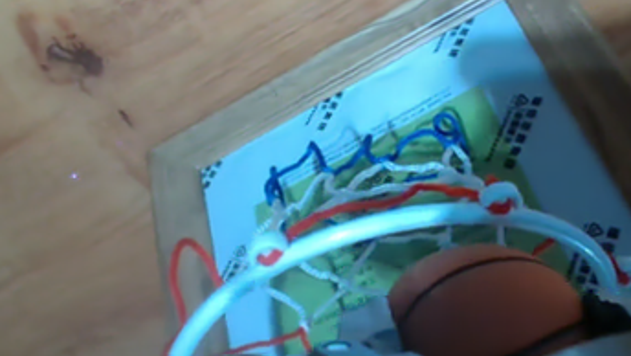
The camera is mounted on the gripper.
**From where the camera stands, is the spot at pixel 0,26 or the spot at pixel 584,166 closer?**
spot at pixel 584,166

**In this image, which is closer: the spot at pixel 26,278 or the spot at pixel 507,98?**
spot at pixel 507,98

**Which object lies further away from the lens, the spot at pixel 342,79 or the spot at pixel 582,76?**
spot at pixel 342,79

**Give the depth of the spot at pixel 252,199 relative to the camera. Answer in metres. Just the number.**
0.456

